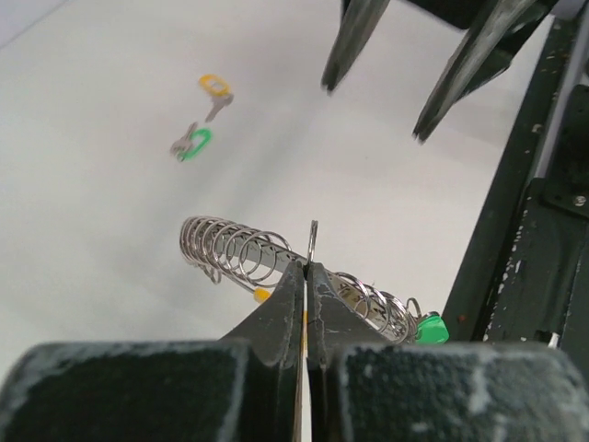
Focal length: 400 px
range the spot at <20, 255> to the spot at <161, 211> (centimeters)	15
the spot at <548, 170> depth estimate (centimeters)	42
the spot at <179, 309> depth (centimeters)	38
